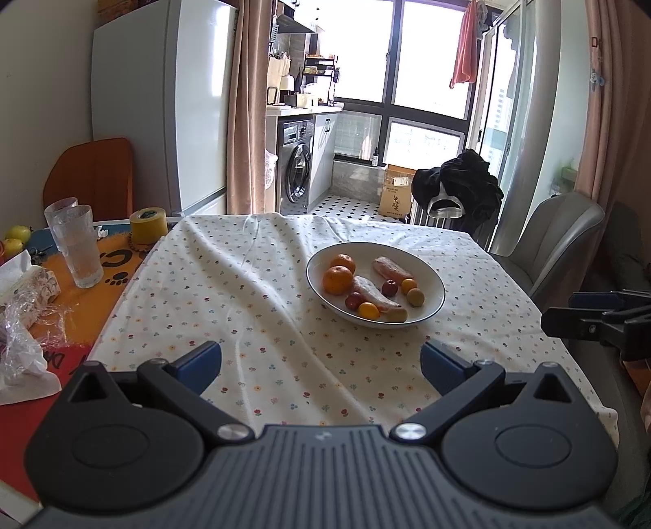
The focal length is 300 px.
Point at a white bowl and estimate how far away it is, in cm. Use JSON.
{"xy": [362, 252], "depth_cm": 52.0}
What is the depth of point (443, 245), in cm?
65.2
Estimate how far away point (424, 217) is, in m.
1.436
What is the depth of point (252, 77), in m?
1.142
